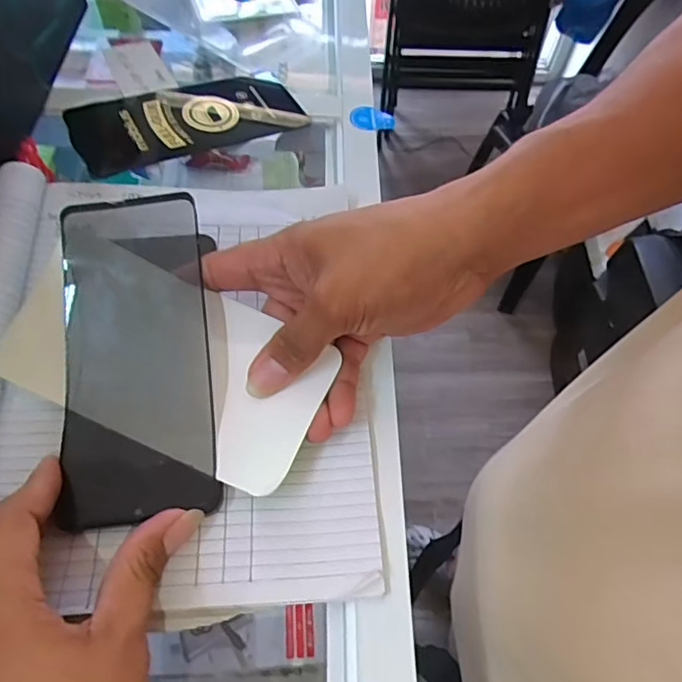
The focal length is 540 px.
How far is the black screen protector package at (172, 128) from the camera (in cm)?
38.9
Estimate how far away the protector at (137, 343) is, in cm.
26.9
